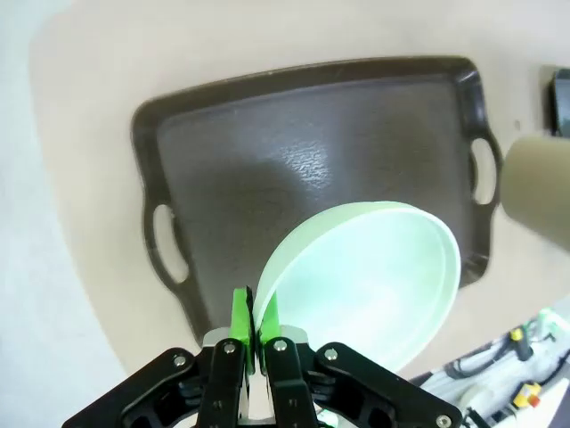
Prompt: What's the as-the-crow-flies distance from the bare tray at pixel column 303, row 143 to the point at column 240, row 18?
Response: About 150 millimeters

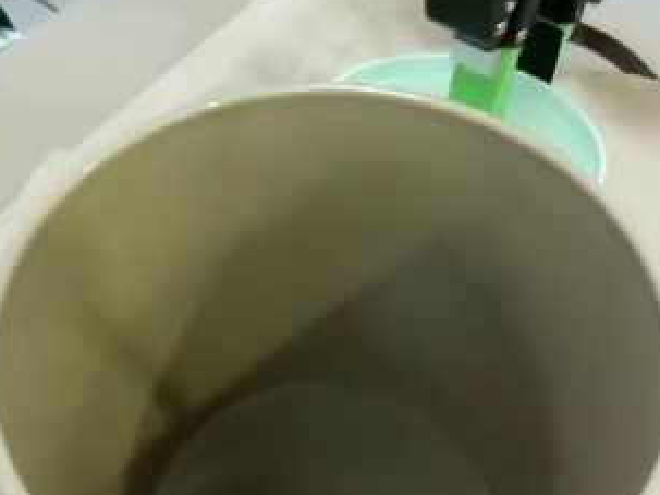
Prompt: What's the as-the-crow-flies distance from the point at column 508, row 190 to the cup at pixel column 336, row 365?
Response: About 58 millimeters

